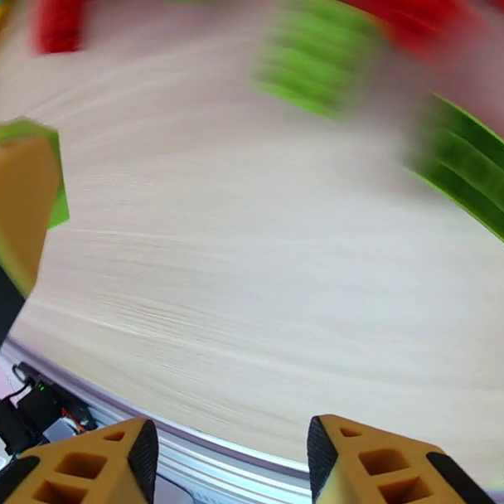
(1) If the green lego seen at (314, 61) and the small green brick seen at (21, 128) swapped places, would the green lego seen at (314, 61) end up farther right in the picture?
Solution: no
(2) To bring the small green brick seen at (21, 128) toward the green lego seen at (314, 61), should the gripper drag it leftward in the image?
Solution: no
